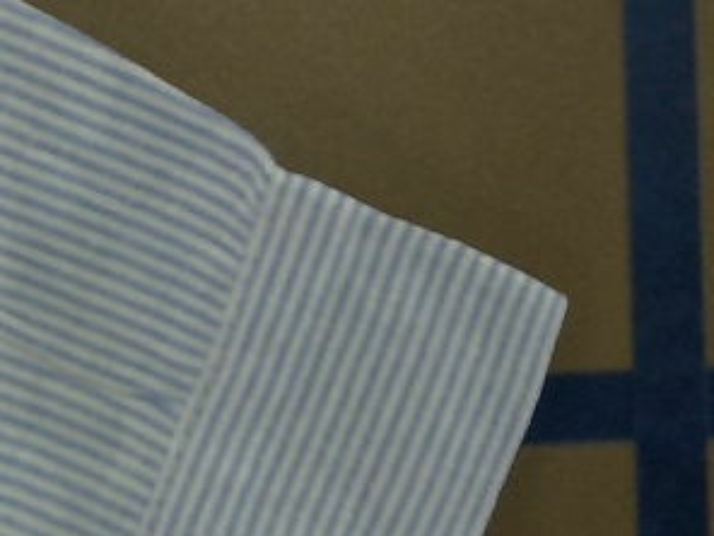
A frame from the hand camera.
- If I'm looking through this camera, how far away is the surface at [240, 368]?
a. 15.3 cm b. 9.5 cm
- a.
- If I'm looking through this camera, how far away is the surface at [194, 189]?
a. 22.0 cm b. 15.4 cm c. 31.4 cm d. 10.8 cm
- b.
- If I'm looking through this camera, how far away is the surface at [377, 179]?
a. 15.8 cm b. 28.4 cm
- a.
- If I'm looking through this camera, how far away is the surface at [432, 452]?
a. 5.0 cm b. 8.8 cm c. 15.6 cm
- c.
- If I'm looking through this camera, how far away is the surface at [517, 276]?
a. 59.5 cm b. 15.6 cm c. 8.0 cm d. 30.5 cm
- b.
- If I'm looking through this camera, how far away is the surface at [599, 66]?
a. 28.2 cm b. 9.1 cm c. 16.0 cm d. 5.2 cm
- c.
